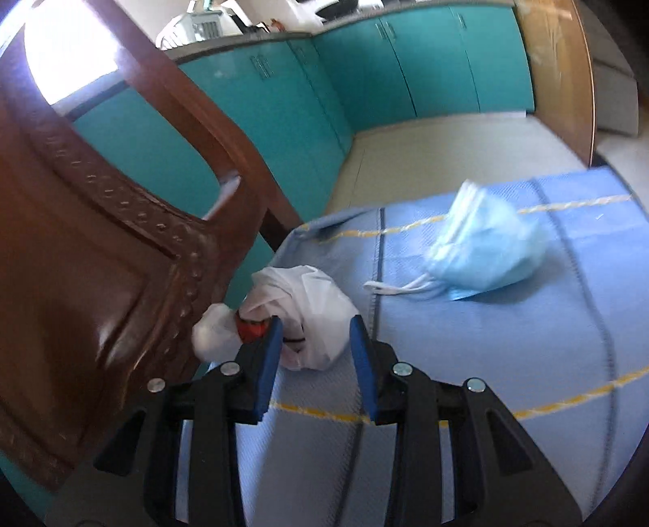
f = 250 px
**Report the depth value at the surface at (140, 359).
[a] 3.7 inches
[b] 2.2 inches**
a

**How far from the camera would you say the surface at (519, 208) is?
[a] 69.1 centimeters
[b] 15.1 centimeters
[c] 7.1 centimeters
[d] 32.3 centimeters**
b

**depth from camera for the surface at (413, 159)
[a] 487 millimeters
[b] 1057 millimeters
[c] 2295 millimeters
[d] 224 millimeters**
b

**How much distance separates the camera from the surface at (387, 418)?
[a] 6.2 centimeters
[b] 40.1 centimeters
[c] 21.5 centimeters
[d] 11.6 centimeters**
a

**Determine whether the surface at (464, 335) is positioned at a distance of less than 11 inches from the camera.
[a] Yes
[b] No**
a

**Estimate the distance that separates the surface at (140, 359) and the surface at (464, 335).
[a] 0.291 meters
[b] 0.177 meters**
b

